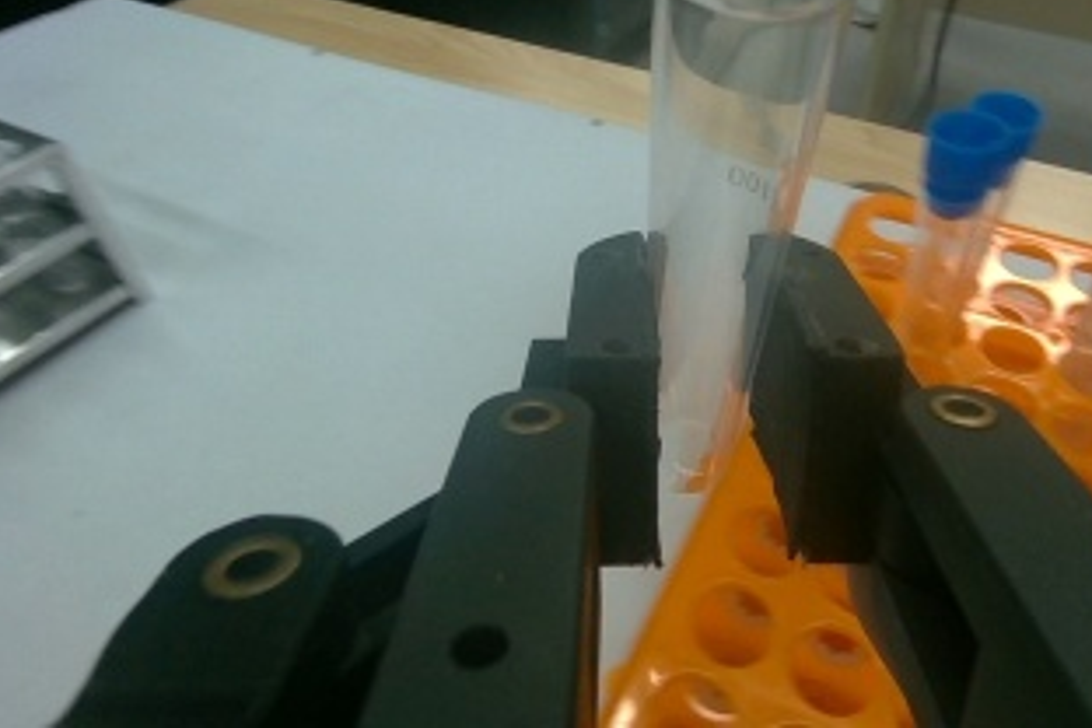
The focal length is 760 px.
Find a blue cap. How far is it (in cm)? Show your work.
Pixel: (971, 138)
Endpoints: (967, 113), (967, 215)
Apparent size = 215 − 113 = 102 px
True size ≈ 2.2 cm
Depth = focal length × true size / apparent size = 760 × 2.2 / 102 = 16.4 cm
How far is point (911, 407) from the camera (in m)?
0.075
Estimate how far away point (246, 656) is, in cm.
5.1
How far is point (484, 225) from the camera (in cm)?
34.6
